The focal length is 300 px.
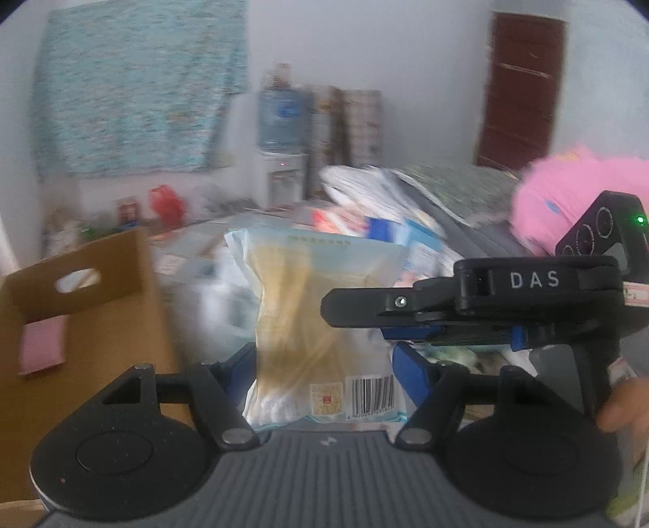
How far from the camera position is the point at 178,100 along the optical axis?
4.537 feet

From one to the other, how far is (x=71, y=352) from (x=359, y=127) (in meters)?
1.892

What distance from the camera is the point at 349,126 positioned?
1759 millimetres

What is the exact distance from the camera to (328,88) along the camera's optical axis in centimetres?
156.6

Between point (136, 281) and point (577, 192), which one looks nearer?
point (136, 281)

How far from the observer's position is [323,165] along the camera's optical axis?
71.85 inches

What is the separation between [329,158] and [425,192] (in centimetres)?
124.6

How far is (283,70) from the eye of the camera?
141.5 cm

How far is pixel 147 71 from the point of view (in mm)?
1193

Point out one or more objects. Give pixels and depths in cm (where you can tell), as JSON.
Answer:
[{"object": "pink bedding", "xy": [568, 195], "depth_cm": 58.0}, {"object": "cardboard box", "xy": [81, 305], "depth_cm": 38.8}, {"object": "packet", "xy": [321, 293]}]

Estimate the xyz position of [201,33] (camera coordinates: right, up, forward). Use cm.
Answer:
(-72.7, 142.7, 120.8)

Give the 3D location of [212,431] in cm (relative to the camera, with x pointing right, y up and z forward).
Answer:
(-2.7, -3.6, 6.1)

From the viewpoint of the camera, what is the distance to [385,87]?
1810mm

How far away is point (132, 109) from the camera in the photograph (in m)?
1.273

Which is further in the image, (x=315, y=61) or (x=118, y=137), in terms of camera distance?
(x=315, y=61)

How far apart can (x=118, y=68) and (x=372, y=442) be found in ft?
6.593

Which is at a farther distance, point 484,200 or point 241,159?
point 241,159

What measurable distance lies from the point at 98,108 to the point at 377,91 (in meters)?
1.715
